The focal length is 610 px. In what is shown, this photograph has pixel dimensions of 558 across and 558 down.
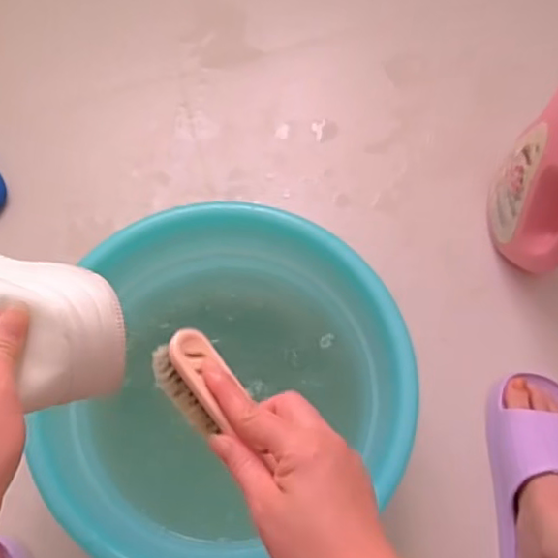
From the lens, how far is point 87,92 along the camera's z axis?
0.90 meters

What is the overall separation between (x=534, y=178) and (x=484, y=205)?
11.6 centimetres

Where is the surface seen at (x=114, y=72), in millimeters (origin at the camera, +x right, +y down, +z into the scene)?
(-242, -303, 910)

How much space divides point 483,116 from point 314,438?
2.028 feet

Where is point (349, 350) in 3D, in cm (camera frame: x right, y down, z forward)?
(7.4, 7.6, 65.2)

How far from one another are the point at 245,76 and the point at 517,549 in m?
0.71

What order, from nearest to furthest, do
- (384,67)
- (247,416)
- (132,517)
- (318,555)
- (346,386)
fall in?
(318,555) < (247,416) < (132,517) < (346,386) < (384,67)

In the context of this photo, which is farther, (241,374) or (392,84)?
(392,84)

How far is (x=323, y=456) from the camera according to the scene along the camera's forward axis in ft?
1.13

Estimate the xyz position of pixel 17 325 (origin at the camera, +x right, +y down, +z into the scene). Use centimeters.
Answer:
(-14.3, 2.6, 32.8)

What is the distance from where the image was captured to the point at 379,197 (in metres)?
0.83

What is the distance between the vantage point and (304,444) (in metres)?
0.35

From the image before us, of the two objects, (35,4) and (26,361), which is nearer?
(26,361)

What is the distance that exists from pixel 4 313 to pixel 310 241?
365 mm

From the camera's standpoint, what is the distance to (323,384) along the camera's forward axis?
66.1 centimetres

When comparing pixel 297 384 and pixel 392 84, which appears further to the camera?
pixel 392 84

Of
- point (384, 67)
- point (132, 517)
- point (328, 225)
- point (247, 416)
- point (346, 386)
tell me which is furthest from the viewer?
point (384, 67)

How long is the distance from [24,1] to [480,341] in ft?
2.79

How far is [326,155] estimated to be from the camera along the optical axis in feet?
2.83

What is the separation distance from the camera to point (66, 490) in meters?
0.55

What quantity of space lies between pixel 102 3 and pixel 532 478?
895 millimetres

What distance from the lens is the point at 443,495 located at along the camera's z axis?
0.73m

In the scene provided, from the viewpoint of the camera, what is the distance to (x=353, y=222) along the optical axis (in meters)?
0.83
